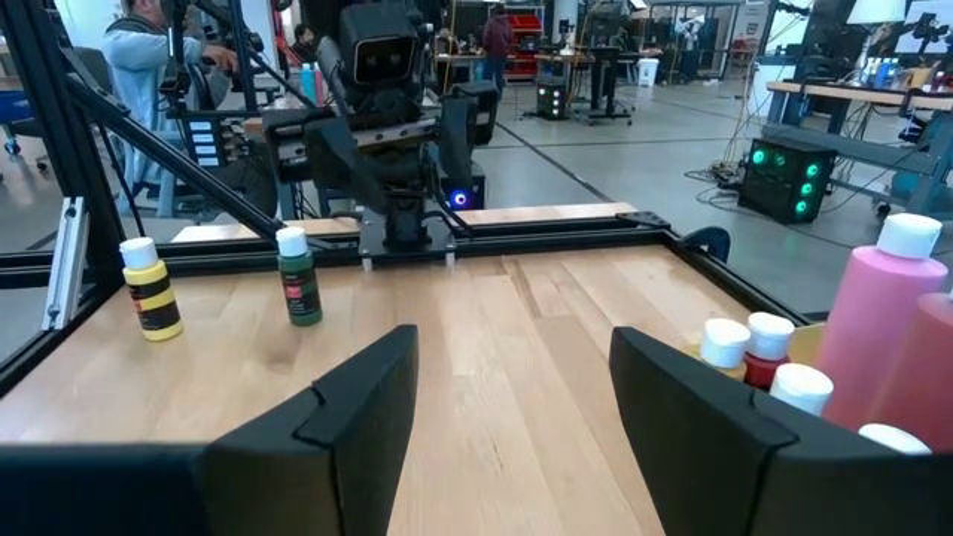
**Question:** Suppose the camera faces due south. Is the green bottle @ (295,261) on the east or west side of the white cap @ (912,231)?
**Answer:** east

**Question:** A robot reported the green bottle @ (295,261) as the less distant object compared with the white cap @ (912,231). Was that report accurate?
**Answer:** no

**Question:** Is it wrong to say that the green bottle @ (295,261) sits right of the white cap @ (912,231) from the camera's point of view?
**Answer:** yes

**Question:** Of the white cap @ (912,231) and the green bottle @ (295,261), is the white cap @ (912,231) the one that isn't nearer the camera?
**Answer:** no

